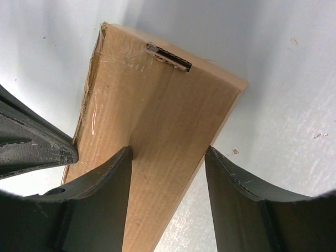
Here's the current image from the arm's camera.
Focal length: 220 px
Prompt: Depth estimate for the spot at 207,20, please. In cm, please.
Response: 15.9cm

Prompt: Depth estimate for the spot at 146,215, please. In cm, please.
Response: 16.6cm

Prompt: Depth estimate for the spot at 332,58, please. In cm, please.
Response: 13.8cm

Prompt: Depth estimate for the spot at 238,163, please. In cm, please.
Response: 17.5cm

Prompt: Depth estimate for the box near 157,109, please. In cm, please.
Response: 13.6cm

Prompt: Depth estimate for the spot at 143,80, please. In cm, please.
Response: 13.4cm

